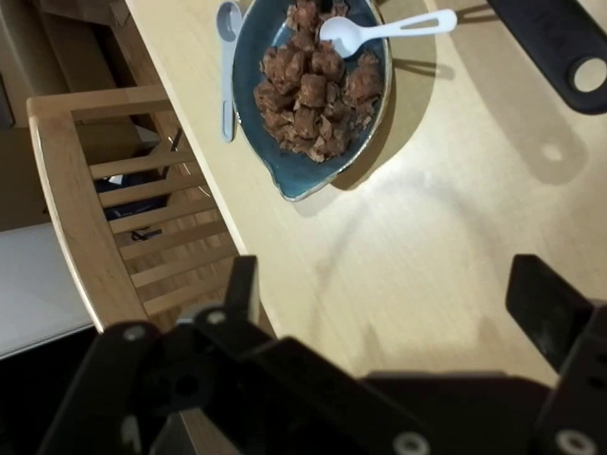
1. Guess how far the spot at (x=492, y=196) is from the lens.
Estimated at 14 inches.
2. Guess how far the spot at (x=606, y=52) is from the lens.
Estimated at 9 inches.
3. Guess how far the handle at (x=556, y=47) is from the lens.
Estimated at 9 inches.
4. Guess how far the spot at (x=499, y=254) is from the lens.
Estimated at 14 inches.
